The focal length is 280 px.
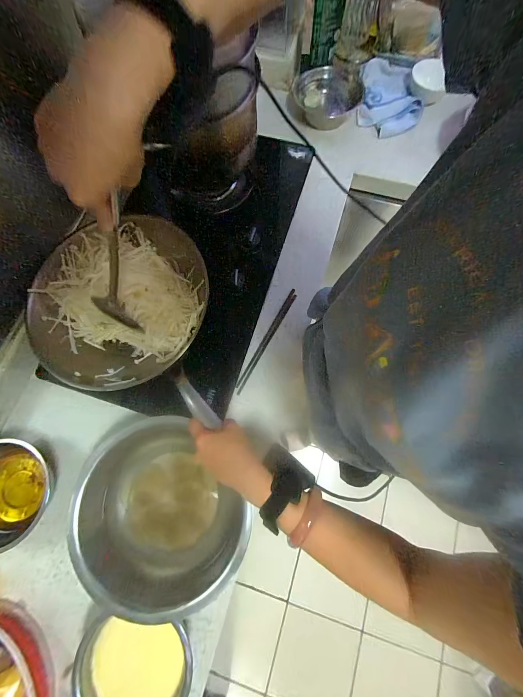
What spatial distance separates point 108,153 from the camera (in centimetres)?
22.5

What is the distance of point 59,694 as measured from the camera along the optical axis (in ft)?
1.398

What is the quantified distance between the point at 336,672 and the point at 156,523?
1288 mm

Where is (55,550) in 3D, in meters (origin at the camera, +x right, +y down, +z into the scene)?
(-0.363, 0.356, 0.496)

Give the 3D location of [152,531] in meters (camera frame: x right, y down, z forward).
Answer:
(-0.191, 0.318, 0.490)

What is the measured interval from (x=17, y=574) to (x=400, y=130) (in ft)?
4.144

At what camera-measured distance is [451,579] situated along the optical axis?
10.04 inches

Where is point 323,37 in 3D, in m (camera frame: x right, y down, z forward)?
(0.153, -0.763, 0.690)

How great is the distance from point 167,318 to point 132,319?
54mm

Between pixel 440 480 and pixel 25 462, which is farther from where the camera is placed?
pixel 25 462

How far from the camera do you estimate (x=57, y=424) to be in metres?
0.566

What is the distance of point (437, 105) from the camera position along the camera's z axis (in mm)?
708

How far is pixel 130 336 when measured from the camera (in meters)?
0.518

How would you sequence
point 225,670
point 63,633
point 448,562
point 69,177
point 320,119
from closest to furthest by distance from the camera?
point 69,177 → point 448,562 → point 63,633 → point 320,119 → point 225,670

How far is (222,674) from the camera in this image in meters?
1.080

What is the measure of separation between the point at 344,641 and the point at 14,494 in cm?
147.4

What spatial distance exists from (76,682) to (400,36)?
149.8cm

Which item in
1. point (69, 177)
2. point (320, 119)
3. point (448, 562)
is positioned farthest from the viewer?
point (320, 119)

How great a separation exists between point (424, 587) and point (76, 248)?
67.5cm

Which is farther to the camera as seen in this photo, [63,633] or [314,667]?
[314,667]

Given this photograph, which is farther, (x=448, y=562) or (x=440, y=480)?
(x=448, y=562)

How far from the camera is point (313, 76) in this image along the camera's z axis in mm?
712

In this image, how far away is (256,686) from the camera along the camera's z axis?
1.072 meters
